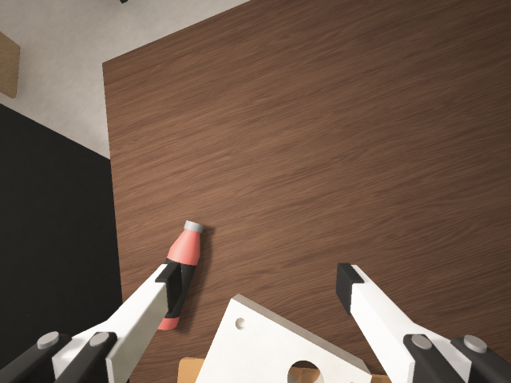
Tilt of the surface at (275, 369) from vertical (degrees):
90°
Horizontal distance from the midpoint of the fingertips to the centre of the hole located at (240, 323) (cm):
9.6 cm
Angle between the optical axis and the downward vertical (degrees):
19°
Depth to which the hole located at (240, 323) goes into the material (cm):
1.2 cm
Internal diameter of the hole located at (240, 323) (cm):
1.5 cm
